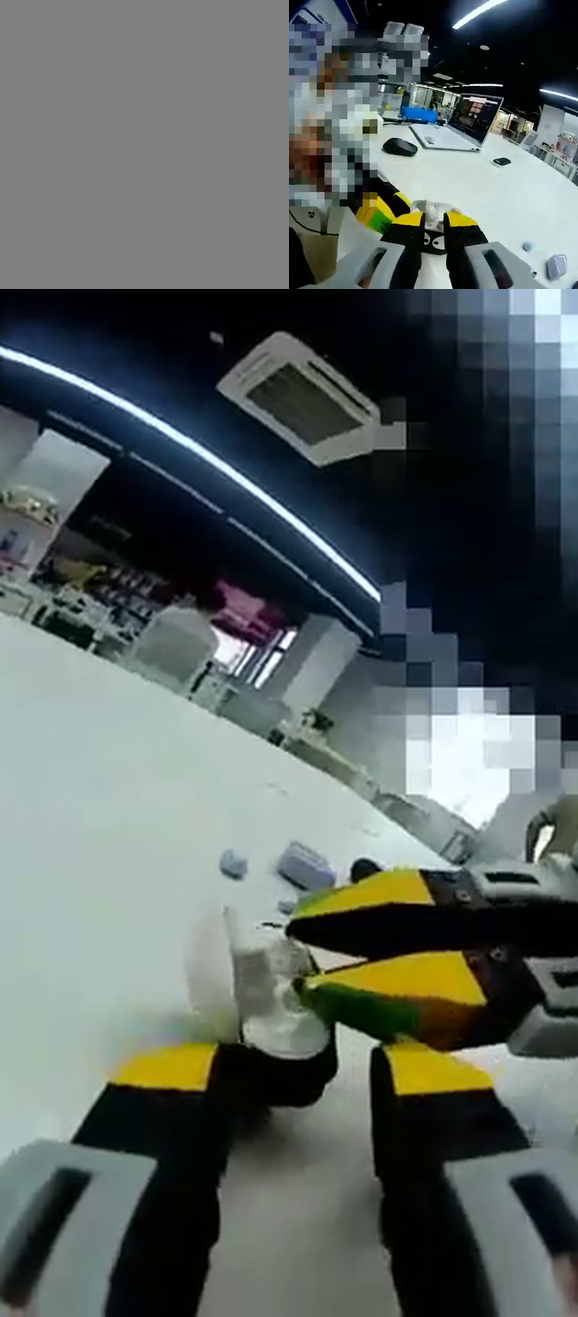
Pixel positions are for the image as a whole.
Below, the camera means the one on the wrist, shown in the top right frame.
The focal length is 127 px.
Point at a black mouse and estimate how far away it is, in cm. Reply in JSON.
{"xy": [399, 146], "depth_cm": 33.4}
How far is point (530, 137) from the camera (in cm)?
181.5
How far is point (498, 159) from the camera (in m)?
0.46
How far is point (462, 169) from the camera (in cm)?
34.6
